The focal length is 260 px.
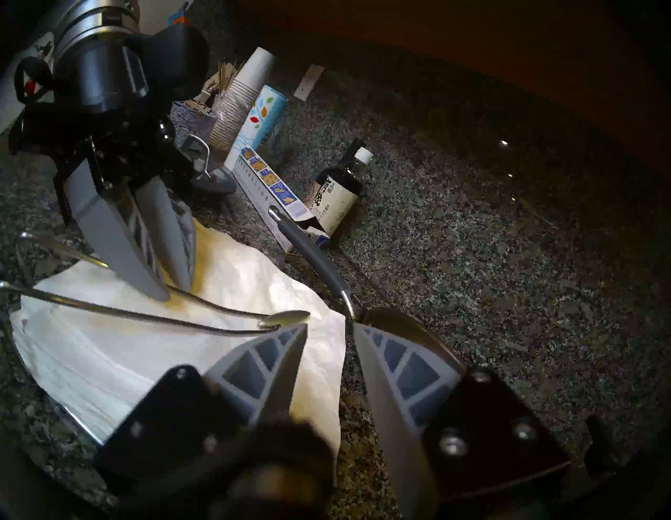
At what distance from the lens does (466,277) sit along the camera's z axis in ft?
1.35

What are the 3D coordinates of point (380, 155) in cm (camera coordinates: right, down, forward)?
(10.7, -22.2, 54.1)

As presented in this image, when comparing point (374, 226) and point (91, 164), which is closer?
point (91, 164)

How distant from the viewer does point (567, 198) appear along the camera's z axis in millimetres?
327

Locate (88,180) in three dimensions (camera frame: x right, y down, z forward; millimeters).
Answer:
(-125, -40, 110)

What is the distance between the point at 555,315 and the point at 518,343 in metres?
0.07

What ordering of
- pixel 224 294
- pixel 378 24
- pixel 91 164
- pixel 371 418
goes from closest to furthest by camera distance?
pixel 91 164 → pixel 224 294 → pixel 371 418 → pixel 378 24

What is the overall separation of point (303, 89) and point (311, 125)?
0.15 m

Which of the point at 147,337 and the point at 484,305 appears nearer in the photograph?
the point at 147,337

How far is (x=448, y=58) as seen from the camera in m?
0.44

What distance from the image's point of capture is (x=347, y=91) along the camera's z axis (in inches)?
24.27

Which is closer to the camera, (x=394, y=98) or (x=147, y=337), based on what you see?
(x=147, y=337)

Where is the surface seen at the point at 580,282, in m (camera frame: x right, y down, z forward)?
(0.360, 0.036, 0.308)

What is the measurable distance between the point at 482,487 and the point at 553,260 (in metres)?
0.43

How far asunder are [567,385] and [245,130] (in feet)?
2.57

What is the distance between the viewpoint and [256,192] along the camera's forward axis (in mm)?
493

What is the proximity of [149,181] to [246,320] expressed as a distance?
118mm

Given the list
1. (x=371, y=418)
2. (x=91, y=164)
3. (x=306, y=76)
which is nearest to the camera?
(x=91, y=164)

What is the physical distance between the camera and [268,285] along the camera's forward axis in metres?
0.23

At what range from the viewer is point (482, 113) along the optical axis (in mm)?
415

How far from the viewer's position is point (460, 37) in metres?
0.36

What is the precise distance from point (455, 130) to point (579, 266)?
0.31m

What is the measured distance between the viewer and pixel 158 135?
0.509 ft
